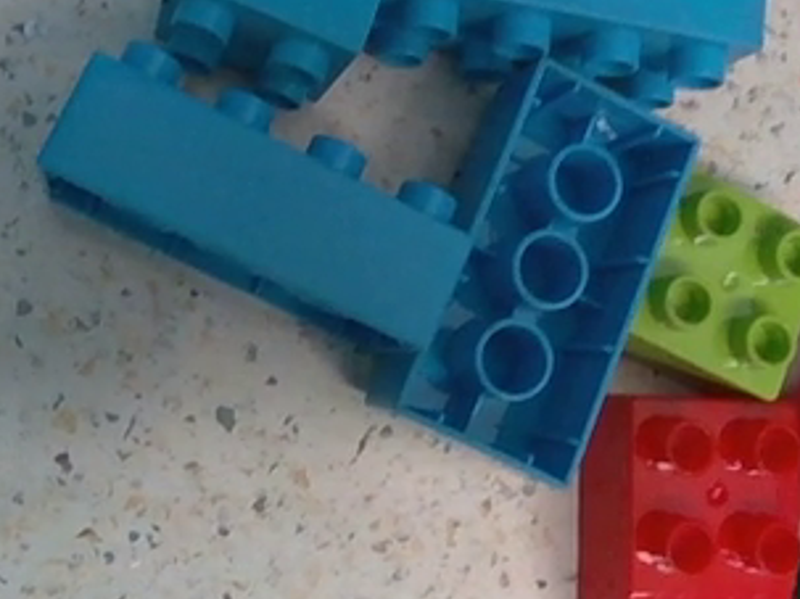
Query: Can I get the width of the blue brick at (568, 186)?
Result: To fit around the blue brick at (568, 186), the fingers should spread 2.9cm.
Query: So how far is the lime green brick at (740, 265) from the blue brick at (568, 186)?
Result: distance from the lime green brick at (740, 265) to the blue brick at (568, 186) is roughly 3.4cm
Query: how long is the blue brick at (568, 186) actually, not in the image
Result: The estimated length of the blue brick at (568, 186) is 6.2cm.
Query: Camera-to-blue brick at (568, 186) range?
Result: In this image, the depth of the blue brick at (568, 186) is roughly 17.4cm.
